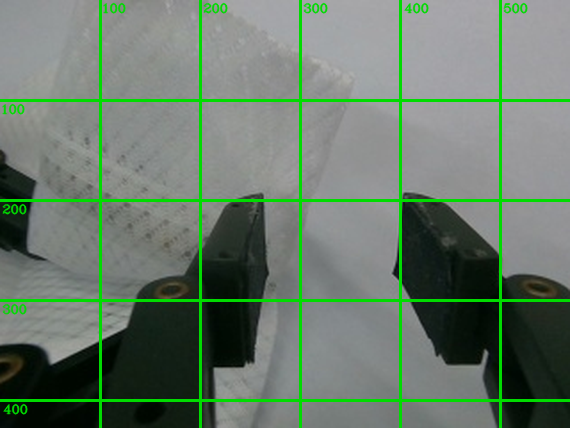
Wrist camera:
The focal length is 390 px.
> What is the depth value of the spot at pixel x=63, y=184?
6.6 inches
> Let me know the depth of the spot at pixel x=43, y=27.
14.6 inches
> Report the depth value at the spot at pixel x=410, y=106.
7.9 inches
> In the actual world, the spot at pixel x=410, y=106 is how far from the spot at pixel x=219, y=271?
6.5 inches
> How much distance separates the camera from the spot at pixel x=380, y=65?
8.8 inches
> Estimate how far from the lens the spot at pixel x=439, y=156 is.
7.1 inches
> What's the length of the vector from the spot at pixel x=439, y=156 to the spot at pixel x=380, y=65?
3.0 inches
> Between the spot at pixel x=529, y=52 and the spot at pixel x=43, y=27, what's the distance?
15.8 inches
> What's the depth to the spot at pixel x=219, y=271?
2.9 inches
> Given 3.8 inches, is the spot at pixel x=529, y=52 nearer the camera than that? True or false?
false
